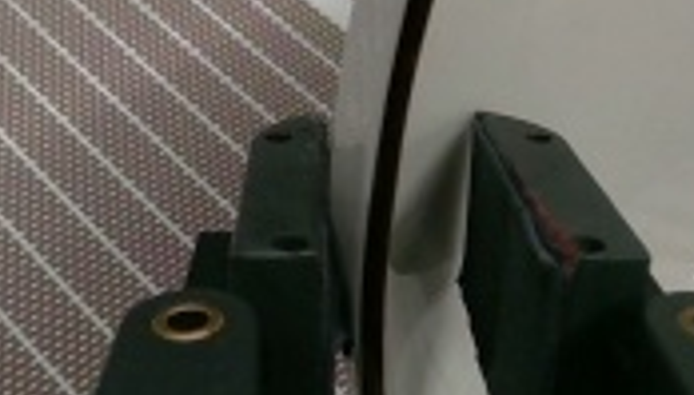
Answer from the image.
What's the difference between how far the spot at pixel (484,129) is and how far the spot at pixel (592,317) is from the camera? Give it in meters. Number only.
0.024

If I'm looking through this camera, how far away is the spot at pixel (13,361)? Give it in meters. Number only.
0.162

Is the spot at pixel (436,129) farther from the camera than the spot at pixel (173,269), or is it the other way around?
spot at pixel (173,269)

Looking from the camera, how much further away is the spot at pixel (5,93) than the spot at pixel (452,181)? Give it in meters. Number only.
0.091

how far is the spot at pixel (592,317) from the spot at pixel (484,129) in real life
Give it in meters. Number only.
0.031

